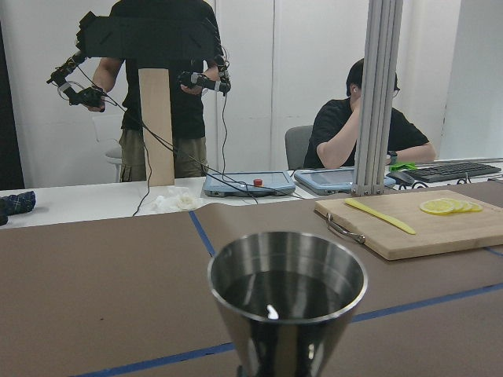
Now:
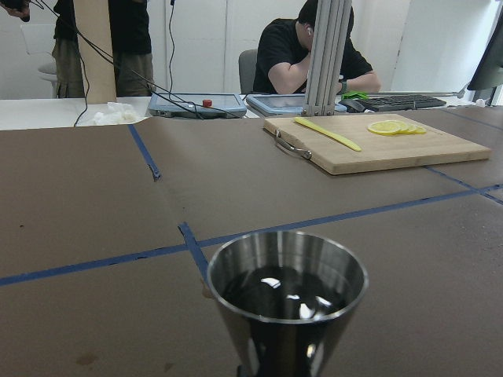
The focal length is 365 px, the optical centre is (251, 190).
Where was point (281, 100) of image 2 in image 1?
[329, 175]
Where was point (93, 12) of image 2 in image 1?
[157, 108]
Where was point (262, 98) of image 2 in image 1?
[310, 174]
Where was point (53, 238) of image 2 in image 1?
[129, 331]
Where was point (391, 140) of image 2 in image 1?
[446, 221]
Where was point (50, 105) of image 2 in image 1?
[116, 189]
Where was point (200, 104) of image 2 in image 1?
[251, 184]
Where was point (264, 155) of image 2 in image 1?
hidden
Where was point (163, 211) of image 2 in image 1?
hidden
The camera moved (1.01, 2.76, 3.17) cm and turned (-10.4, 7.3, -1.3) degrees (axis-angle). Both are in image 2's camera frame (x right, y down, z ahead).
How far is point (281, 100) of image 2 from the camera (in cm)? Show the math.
Match in image 1: (329, 175)
Lens distortion: small
Corrected for the turn = (329, 175) rotated by (10.4, -7.3, 1.3) degrees = (284, 110)
Shift in y = 110 − 100 = 10 px
Pixels from centre = 110 − 190 = -80 px
Depth = (focal length × move down − pixels from centre × move ahead) ÷ shift = (365 × 2.76 − (-80) × 3.17) ÷ 10 = (1007.4 − (-253.6)) ÷ 10 = 1261 ÷ 10 = 126.1 cm
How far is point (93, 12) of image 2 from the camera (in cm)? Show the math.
Match in image 1: (157, 108)
Lens distortion: small
Corrected for the turn = (157, 108) rotated by (10.4, -7.3, 1.3) degrees = (101, 26)
Shift in y = 26 − 12 = 14 px
Pixels from centre = 26 − 190 = -164 px
Depth = (focal length × move down − pixels from centre × move ahead) ÷ shift = (365 × 2.76 − (-164) × 3.17) ÷ 14 = (1007.4 − (-519.88)) ÷ 14 = 1527.28 ÷ 14 = 109.1 cm
